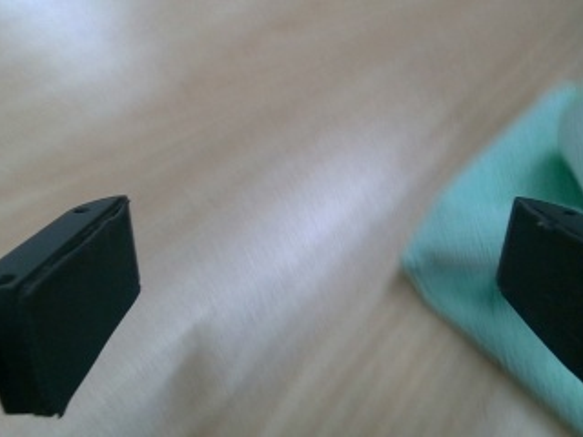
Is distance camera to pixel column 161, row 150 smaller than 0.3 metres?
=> yes
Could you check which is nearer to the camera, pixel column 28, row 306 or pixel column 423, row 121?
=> pixel column 28, row 306
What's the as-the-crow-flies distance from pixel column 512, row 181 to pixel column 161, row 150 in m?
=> approx. 0.155 metres
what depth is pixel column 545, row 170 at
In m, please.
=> approx. 0.175 metres
